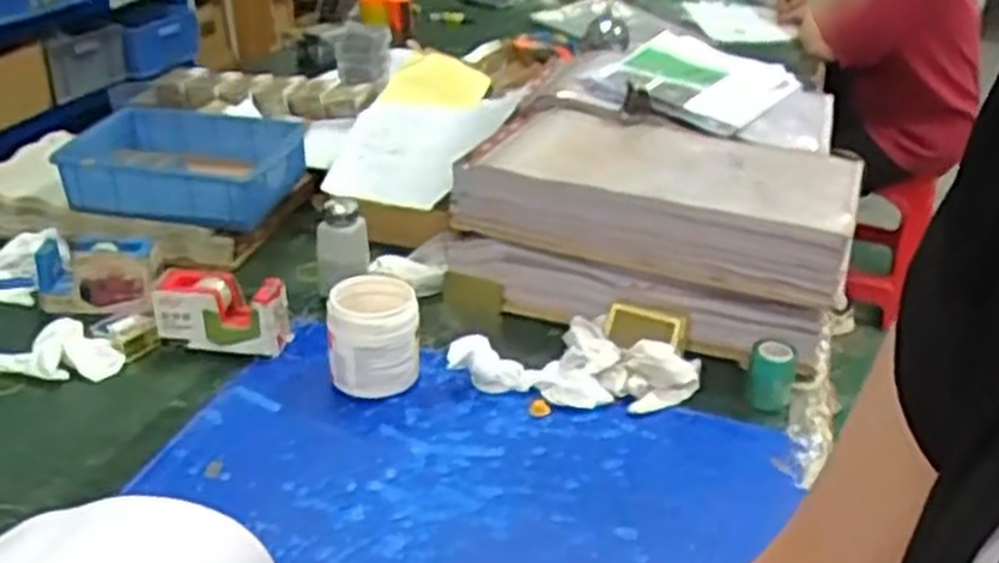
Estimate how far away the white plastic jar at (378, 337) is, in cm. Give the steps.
Edges: (371, 274), (371, 399)
Actual span ≈ 13.4 cm
Span in the image = 399 - 274 = 125 px
Focal length ≈ 920 px
Depth = focal length · actual span / span in the image = 920 · 13.4 / 125 = 98.6 cm
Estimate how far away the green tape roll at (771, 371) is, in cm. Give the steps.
Edges: (770, 339), (770, 413)
Actual span ≈ 8.0 cm
Span in the image = 413 - 339 = 74 px
Depth = focal length · actual span / span in the image = 920 · 8.0 / 74 = 99.5 cm
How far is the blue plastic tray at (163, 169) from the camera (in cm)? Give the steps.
Edges: (52, 155), (299, 180)
Actual span ≈ 34.2 cm
Span in the image = √((299 - 52)² + (180 - 155)²) = 248 px
Depth = focal length · actual span / span in the image = 920 · 34.2 / 248 = 126.9 cm
